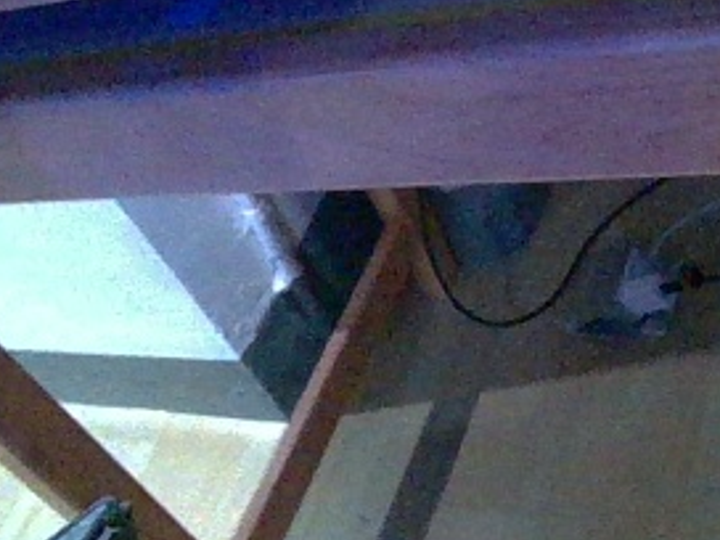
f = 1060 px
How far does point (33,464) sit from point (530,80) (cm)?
57.4 centimeters.

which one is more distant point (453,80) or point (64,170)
Point (64,170).

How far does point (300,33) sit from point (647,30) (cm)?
11.0 centimeters.

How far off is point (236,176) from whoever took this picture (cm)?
35.6 centimeters.

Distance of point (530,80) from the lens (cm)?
28.0 centimeters.

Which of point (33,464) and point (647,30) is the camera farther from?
Point (33,464).

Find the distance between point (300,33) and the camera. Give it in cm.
32.2 centimeters.

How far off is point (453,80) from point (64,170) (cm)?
16.7 centimeters.

